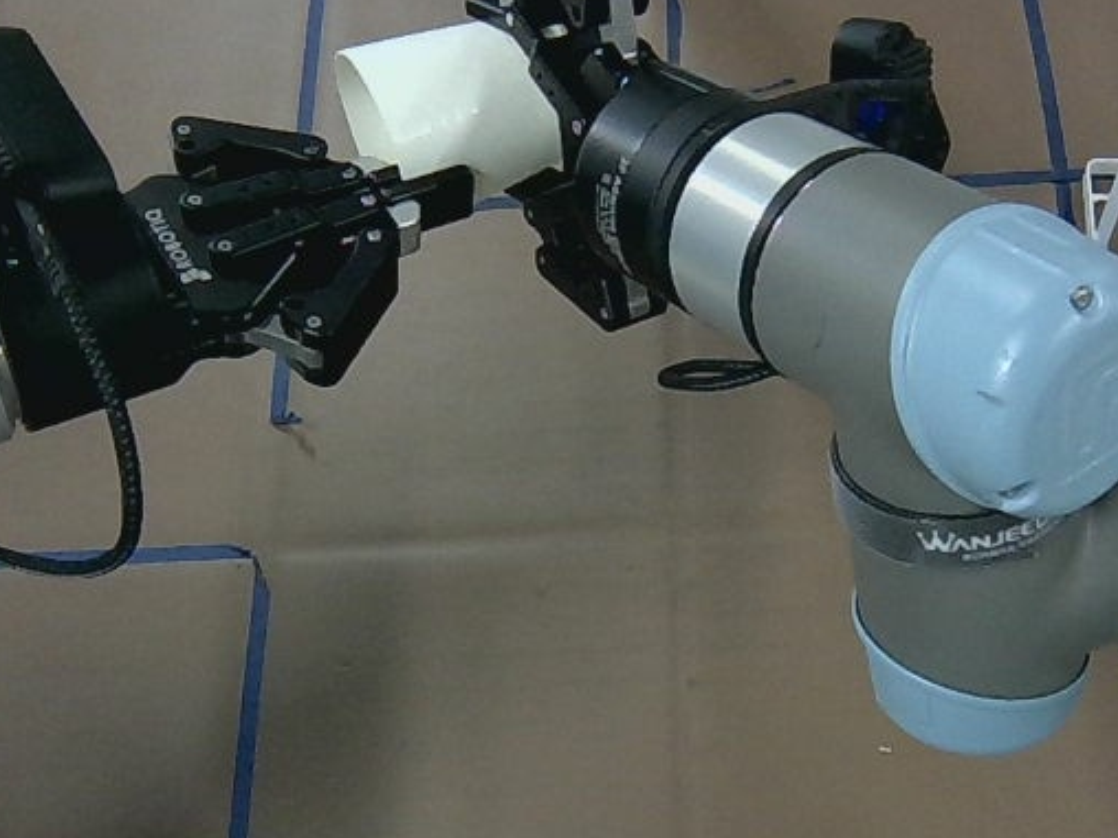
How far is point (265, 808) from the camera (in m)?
0.832
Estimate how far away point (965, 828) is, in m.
0.803
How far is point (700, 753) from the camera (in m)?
0.831
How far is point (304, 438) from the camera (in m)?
0.924
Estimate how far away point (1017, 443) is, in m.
0.399
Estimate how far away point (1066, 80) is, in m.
1.001
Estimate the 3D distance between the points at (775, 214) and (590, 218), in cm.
9.5
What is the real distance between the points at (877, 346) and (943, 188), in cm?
5.5
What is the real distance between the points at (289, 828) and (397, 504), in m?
0.197
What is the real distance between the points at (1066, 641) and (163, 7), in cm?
86.2
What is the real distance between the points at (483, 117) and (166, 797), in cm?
43.9
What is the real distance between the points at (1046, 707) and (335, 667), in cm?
47.3
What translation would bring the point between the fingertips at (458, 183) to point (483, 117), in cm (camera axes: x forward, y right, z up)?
-1.0, 1.1, 2.3
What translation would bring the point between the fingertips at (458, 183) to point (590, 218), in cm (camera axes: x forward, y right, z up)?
-6.6, 5.4, -2.8
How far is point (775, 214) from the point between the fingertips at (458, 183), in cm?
18.5
